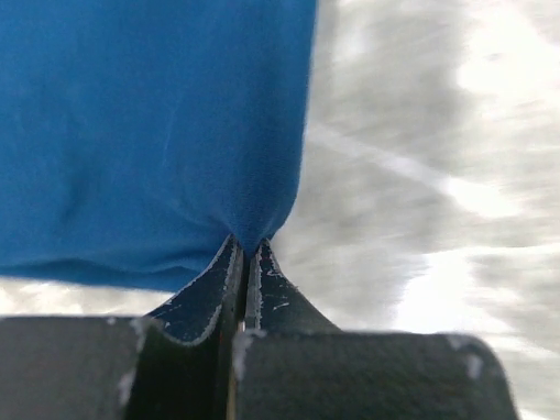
What is the distance between point (363, 233) and the blue cloth at (117, 95), measured point to point? (Unit: cm) Roughly is fine. -> Close to 14cm.
Tell me how far into the scene the blue cloth at (117, 95) sits, measured from the camera. (Unit: cm) Roughly is fine. -> That's 22cm.
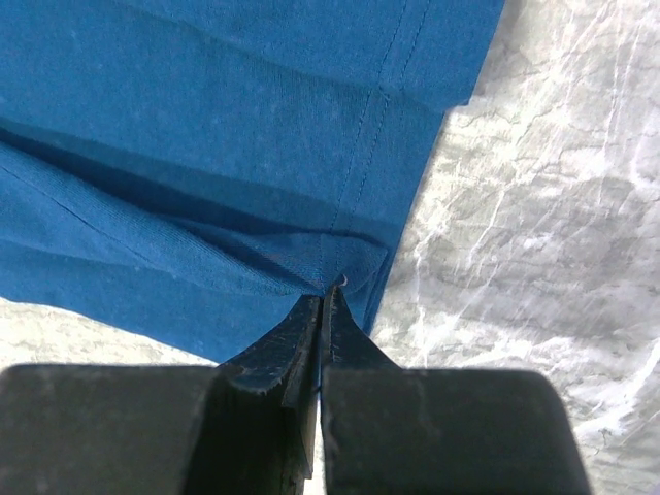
What is the distance between point (32, 423) and the t-shirt at (205, 124), measured point to point? (Unit: cm) Roughly is fine. -> Close to 14cm.
Tell me how far into the scene the t-shirt at (205, 124) sits, measured from the camera. (Unit: cm) Roughly is fine. -> That's 15cm.
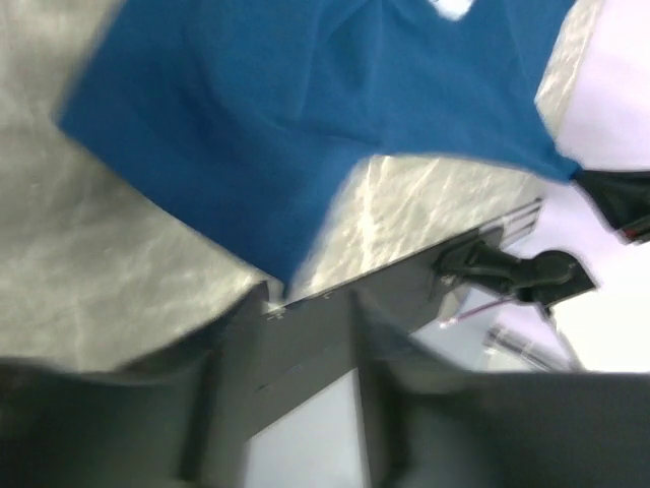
What is the distance between point (514, 103) and the shirt at (306, 122), measured point to point? (Unit: cm) Roughly is fine. -> Close to 29cm.
Tell me how far into the scene the shirt at (306, 122) sits, measured from the camera. (Unit: cm) Roughly is fine. -> That's 24cm.
